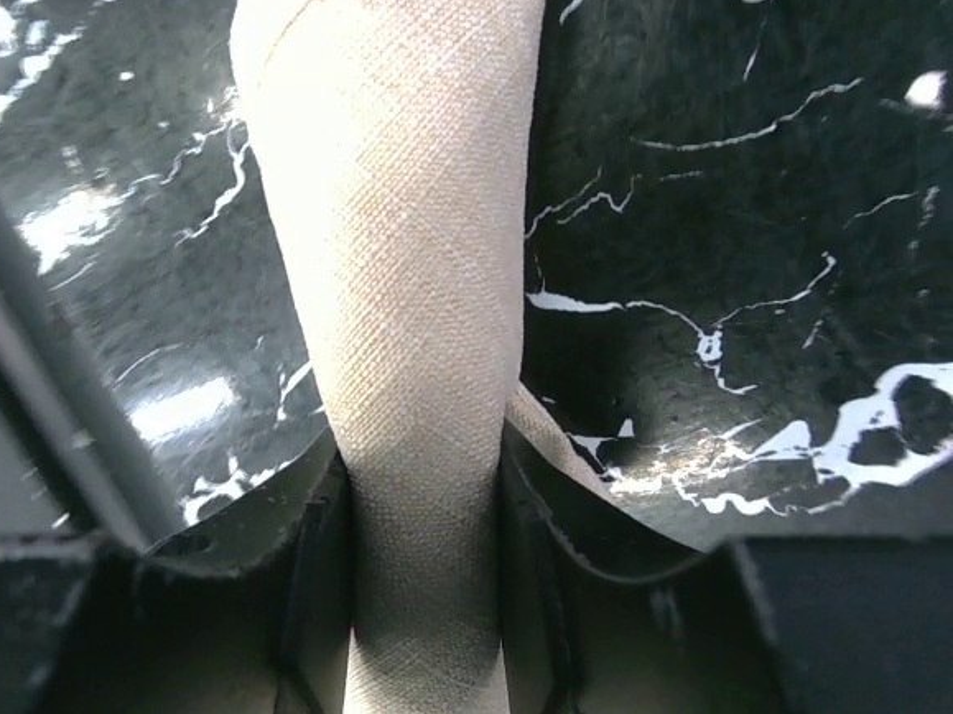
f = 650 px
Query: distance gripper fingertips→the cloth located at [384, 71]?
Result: 0.080 metres
